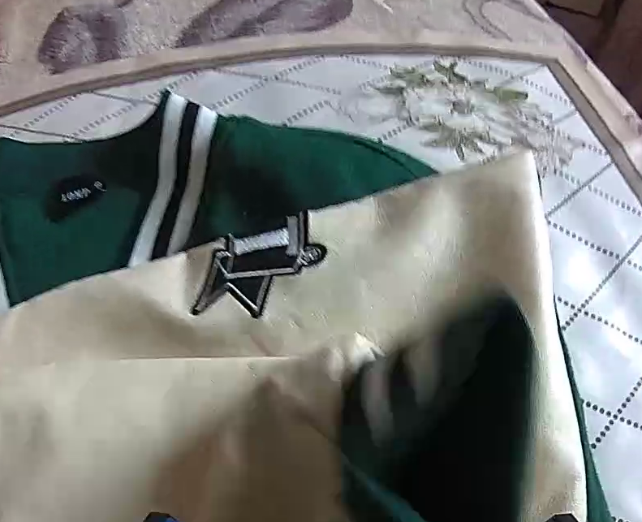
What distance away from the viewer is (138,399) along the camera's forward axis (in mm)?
164

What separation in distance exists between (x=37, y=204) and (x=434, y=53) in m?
0.350

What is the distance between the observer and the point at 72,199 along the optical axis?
291mm

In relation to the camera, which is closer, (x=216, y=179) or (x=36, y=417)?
(x=36, y=417)

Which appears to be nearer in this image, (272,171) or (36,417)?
(36,417)

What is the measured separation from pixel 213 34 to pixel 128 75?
91 mm

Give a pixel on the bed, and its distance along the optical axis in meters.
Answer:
(637,347), 0.252 meters

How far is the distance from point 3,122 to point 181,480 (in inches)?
14.65

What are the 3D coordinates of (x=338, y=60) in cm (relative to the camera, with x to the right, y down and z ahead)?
(1.2, -17.5, 40.5)

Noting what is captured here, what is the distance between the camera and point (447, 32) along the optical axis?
1.496 ft

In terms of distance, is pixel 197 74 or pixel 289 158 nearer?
pixel 289 158

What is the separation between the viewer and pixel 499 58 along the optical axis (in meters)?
0.437

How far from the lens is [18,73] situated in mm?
406

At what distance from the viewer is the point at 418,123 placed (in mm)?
359

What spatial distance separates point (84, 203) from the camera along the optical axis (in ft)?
0.948

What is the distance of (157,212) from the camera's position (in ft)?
0.907

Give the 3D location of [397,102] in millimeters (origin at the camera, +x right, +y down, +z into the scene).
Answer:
(56, -126, 372)

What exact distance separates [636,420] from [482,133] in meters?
0.235
